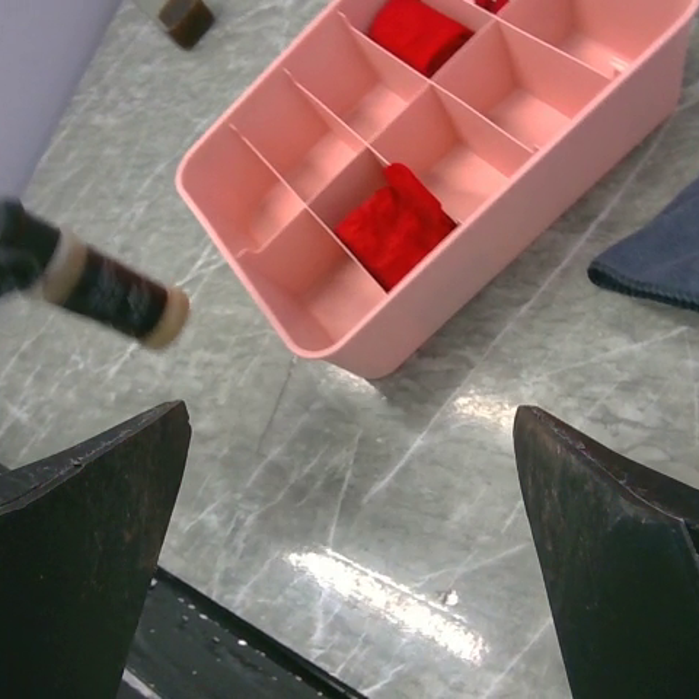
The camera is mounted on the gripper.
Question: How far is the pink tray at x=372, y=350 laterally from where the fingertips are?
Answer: 0.6 cm right

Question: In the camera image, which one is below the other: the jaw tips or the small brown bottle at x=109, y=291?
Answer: the jaw tips

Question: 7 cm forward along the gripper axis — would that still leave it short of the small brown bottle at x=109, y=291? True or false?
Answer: true

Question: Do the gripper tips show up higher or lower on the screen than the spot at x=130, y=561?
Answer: higher

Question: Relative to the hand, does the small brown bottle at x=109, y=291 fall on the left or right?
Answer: left

